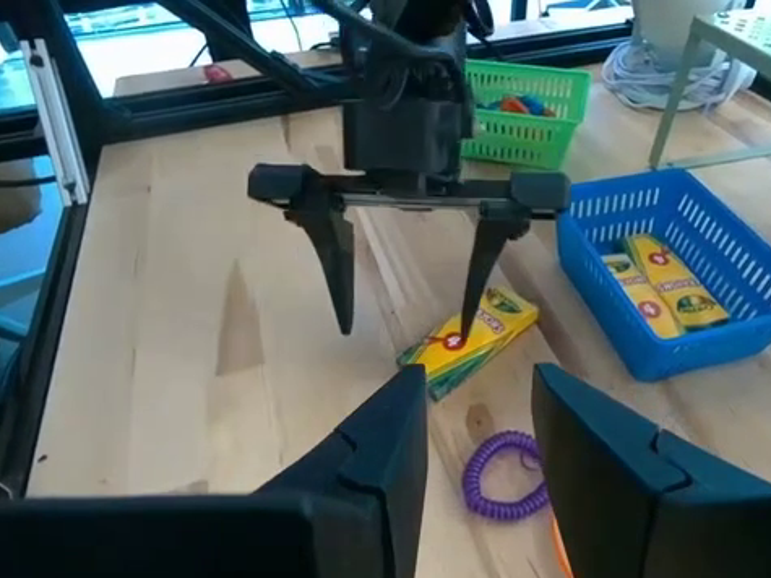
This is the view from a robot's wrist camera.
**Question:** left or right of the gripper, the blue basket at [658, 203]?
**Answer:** right

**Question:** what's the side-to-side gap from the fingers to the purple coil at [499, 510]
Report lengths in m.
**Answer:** right: 0.020 m

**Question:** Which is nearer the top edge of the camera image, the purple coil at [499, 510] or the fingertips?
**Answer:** the fingertips

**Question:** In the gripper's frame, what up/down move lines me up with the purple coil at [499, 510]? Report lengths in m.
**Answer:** down: 0.142 m

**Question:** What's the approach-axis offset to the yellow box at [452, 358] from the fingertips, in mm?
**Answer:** roughly 197 mm

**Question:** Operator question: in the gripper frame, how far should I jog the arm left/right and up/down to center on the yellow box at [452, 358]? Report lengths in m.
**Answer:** left: 0.003 m, down: 0.099 m

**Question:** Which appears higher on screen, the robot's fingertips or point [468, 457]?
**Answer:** the robot's fingertips

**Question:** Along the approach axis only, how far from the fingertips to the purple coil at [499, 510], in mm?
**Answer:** roughly 115 mm

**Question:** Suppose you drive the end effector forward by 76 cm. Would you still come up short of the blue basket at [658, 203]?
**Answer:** no

